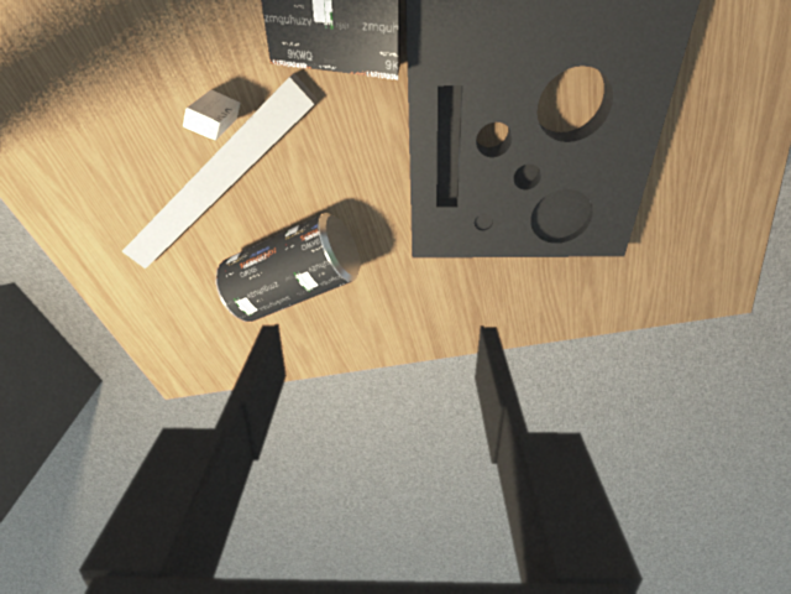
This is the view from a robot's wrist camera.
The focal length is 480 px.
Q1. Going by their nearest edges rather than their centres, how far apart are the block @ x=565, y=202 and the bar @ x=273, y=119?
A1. Approx. 0.074 metres.

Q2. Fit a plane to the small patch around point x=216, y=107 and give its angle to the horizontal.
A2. Approx. 90°.

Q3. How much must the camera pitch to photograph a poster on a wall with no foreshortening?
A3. Approx. 52°.

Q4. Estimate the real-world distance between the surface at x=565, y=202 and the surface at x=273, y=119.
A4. Approx. 0.254 metres.

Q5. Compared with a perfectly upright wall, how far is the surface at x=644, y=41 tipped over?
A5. Approx. 90°.

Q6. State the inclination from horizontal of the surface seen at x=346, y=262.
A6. Approx. 89°.

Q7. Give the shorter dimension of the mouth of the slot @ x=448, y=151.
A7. Approx. 0.018 metres.

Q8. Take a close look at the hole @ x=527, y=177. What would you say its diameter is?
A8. Approx. 0.023 metres.

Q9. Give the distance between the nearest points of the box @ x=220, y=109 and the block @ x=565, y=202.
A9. Approx. 0.138 metres.

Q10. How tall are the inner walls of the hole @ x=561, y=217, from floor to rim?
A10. Approx. 0.009 metres.

